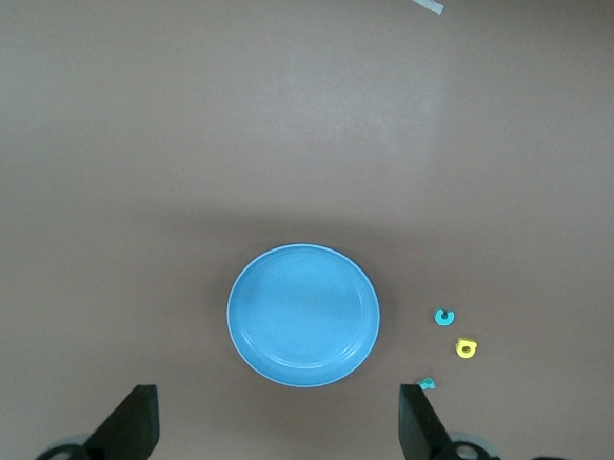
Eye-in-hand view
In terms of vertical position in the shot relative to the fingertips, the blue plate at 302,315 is further up.
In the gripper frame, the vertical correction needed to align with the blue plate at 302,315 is 7.4 centimeters down.
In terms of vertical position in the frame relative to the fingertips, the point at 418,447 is further down.
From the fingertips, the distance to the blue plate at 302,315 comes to 38.8 centimeters.
